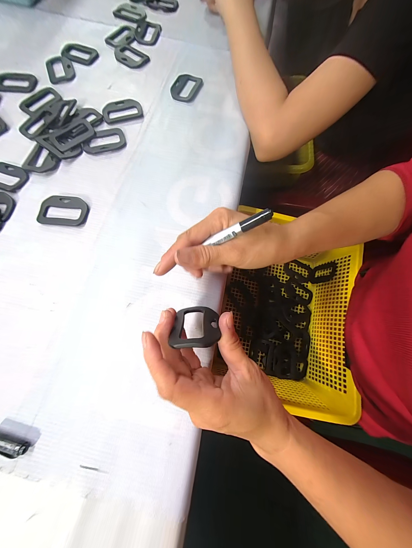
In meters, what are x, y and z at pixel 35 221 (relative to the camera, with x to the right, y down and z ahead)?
(-0.221, -0.069, 0.259)

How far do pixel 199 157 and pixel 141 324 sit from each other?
25.4 cm

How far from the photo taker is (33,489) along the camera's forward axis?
0.592 ft

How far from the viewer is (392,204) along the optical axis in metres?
0.23

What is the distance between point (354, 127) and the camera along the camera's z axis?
0.39 metres

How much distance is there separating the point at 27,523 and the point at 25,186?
366mm

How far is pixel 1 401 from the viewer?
0.20 meters

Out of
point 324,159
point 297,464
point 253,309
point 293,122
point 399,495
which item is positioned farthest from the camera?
point 324,159

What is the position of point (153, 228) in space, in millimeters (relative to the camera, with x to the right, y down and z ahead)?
(-70, -60, 265)

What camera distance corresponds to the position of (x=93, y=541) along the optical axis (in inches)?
6.82

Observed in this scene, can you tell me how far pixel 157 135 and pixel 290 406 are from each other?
447 mm

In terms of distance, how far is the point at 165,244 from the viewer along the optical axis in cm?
25.6

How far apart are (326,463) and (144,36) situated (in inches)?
26.48

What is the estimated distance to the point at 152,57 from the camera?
1.178 feet

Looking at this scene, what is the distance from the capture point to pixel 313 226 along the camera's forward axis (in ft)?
0.65

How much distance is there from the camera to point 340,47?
274 millimetres

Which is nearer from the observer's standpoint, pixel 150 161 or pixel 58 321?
pixel 58 321

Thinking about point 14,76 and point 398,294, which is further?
point 14,76

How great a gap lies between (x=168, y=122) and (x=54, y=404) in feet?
1.32

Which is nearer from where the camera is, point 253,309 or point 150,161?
point 150,161

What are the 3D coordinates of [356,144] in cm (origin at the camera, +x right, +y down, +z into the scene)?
(32.4, -27.9, 42.8)

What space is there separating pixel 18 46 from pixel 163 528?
0.72 metres

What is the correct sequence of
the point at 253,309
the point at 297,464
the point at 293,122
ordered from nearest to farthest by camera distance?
the point at 297,464, the point at 293,122, the point at 253,309
